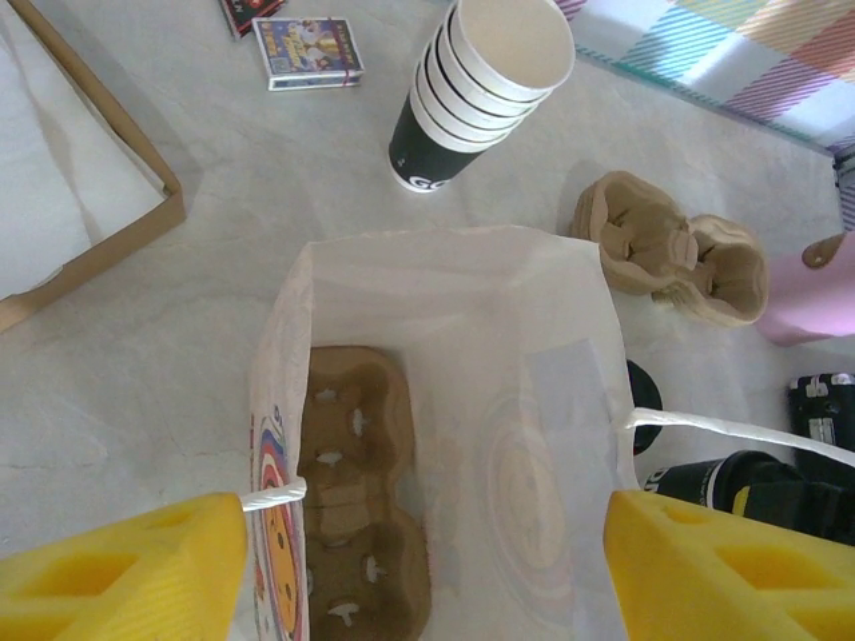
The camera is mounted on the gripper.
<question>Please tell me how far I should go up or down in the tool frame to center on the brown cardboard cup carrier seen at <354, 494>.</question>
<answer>20.0 centimetres down.</answer>
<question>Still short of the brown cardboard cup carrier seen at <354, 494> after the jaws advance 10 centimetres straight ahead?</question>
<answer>Yep.</answer>
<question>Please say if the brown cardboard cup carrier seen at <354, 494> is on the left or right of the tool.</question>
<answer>Left.</answer>
